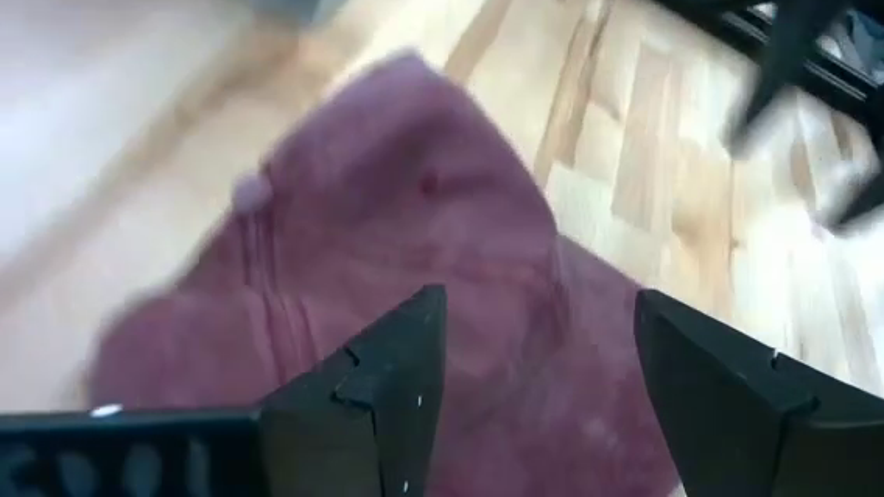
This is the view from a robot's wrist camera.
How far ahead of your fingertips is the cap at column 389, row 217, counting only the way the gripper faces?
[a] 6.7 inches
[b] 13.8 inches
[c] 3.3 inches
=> c
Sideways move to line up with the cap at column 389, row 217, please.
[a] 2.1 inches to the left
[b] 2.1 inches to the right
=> a
